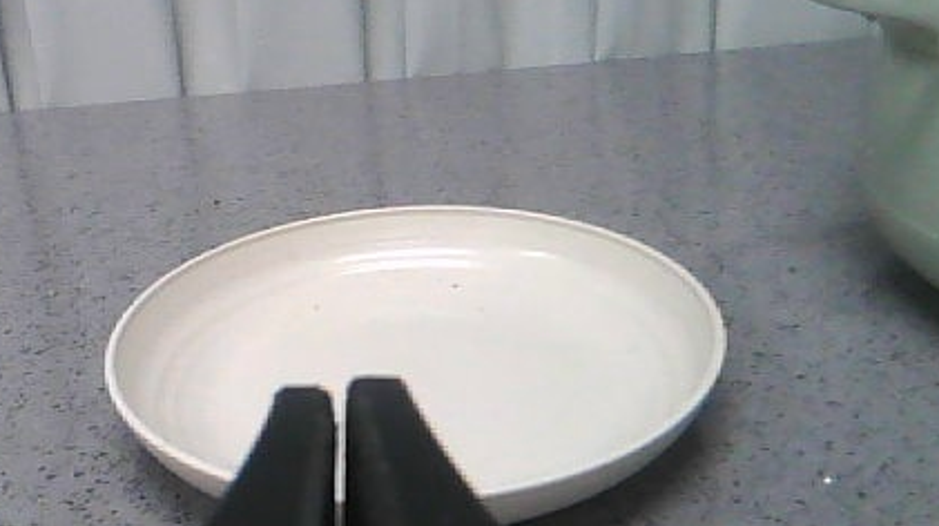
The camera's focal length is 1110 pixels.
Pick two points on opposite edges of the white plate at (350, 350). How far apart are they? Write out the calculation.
Real size ≈ 19.0 cm
Opposite edges: (114, 327), (713, 386)
Size in the image = √((713 - 114)² + (386 - 327)²) = 602 px
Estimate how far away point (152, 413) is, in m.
0.341
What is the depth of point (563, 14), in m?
0.774
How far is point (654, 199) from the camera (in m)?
0.520
